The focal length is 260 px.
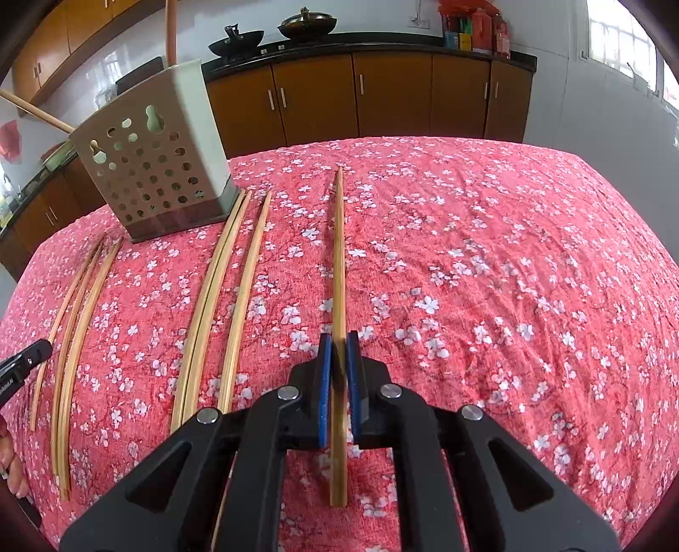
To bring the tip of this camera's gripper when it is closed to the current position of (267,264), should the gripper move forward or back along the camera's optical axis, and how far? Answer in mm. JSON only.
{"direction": "forward", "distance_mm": 42}

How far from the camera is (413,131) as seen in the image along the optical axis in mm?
1238

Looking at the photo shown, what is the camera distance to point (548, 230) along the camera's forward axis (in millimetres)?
174

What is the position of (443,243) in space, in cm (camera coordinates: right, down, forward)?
(7.2, -2.2, 17.2)

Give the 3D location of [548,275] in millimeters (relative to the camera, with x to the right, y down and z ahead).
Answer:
(149, 0, 142)

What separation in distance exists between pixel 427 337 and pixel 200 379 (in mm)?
123

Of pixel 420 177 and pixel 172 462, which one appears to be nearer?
pixel 172 462

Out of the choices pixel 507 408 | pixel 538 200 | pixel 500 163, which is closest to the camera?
pixel 507 408

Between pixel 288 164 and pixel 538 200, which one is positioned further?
pixel 288 164

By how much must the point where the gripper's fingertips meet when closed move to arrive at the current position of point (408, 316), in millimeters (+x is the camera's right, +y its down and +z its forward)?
(36, -15, 6)

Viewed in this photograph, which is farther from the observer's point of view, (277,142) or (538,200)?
(277,142)

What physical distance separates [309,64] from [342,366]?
1285mm

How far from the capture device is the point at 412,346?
124mm

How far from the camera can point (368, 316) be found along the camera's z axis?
0.139 metres

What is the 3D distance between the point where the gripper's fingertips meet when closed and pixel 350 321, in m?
0.016

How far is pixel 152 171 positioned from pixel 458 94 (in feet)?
4.944

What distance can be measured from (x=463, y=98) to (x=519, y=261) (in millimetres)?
1452

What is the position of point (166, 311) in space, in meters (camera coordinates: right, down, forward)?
(-0.119, 0.025, 0.151)

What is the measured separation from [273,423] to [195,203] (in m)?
0.201

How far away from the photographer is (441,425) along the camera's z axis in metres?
0.062

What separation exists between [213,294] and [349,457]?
4.84 inches

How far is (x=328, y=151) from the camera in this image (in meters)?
0.284

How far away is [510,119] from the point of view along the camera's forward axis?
1165 millimetres

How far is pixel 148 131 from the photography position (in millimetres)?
134

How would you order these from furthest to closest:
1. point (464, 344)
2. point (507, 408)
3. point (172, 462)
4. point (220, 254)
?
point (220, 254), point (464, 344), point (507, 408), point (172, 462)

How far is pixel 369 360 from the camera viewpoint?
9.6cm

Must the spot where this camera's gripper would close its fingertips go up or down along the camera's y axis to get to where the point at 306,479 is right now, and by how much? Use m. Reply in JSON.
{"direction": "down", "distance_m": 0.051}
